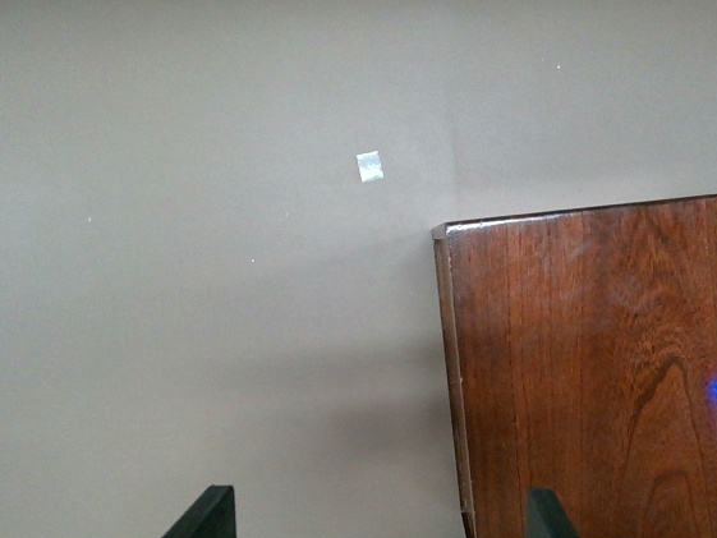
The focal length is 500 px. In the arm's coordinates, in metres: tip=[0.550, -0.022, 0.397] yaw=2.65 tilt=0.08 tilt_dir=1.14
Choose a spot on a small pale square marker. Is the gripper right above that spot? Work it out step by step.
Small pale square marker: at (371, 169)
Where the gripper would land: (402, 309)
Error right in the picture ≈ -0.031 m
Error up in the picture ≈ 0.155 m
Picture right, in the arm's axes = (cos(yaw), sin(yaw)) = (cos(2.65), sin(2.65)) = (-0.882, 0.472)
Picture up, in the arm's axes = (-sin(yaw), cos(yaw)) = (-0.472, -0.882)
Move = error right × picture right + error up × picture up = -0.031 × (-0.882, 0.472) + 0.155 × (-0.472, -0.882) = (-0.046, -0.151) m
New position = tip + move = (0.550, -0.022) + (-0.046, -0.151) = (0.504, -0.173) m
Distance to move = √((-0.046)² + (-0.151)²) = 0.158 m
Lined up (within 0.02 m)? 0.158 ≥ 0.02, so no
